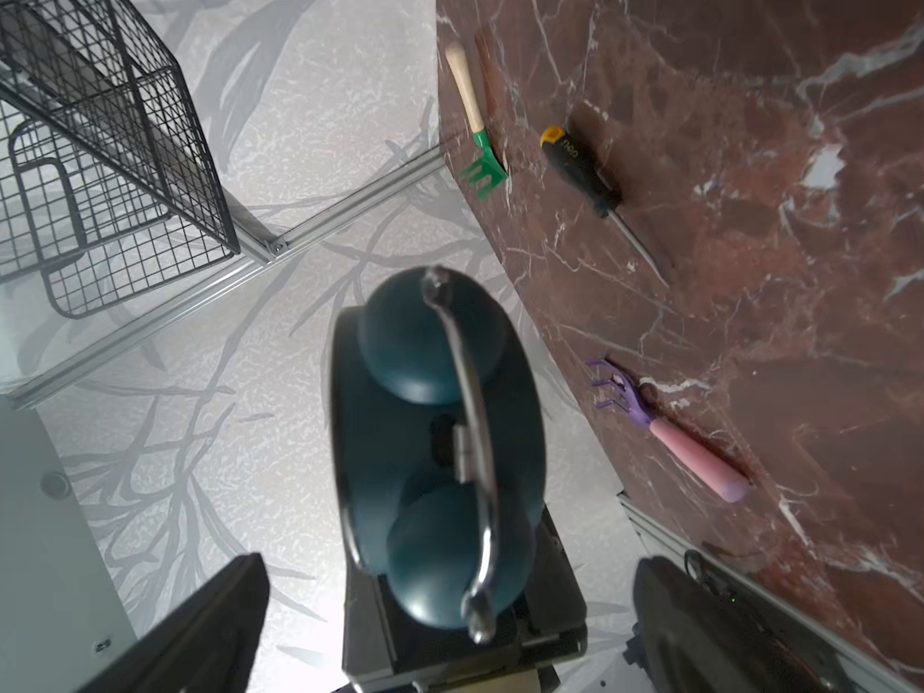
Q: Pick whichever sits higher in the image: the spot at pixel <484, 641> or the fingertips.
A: the fingertips
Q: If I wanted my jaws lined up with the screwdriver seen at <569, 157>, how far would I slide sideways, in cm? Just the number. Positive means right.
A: 9.9
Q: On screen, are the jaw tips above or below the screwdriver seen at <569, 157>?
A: below
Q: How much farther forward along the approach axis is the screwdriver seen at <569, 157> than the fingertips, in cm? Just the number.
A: 29.2
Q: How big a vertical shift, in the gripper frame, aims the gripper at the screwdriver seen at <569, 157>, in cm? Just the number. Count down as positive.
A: -7.7
